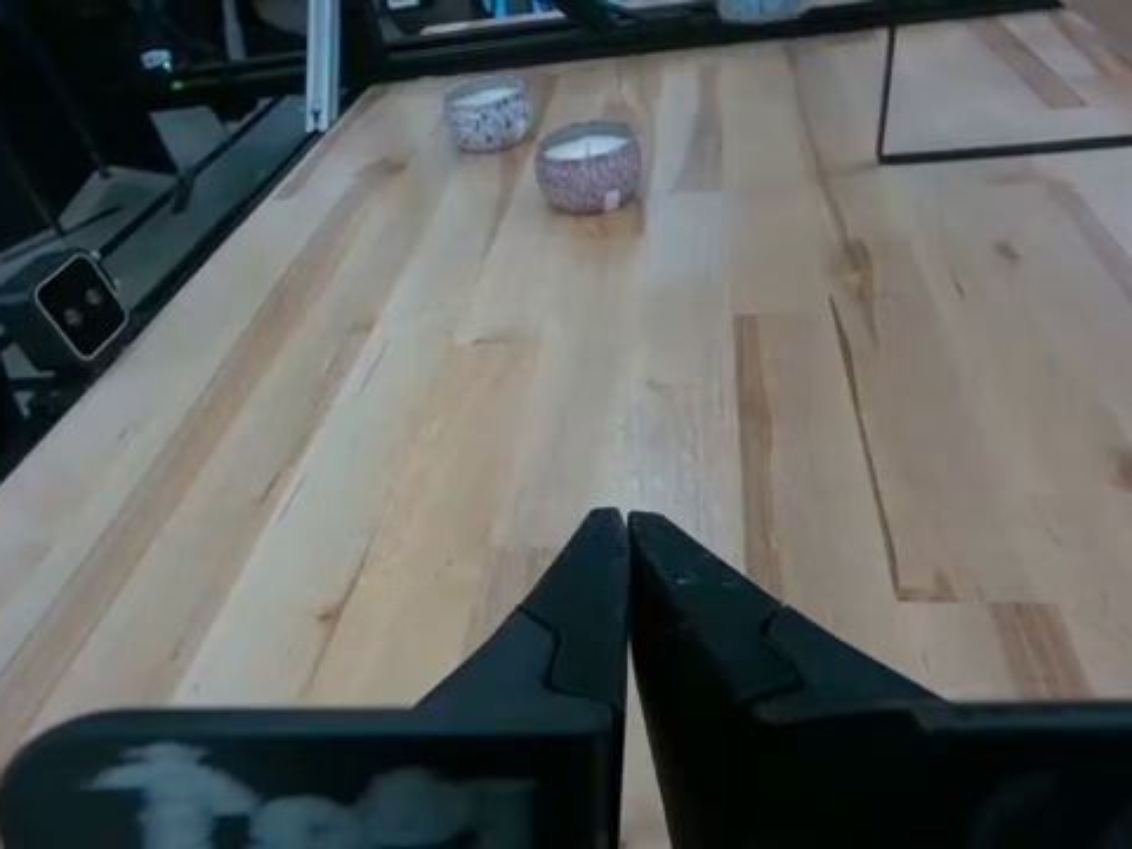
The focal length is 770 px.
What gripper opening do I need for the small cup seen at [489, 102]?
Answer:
~0.056 m.
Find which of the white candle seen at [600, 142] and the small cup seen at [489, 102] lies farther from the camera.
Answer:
The small cup.
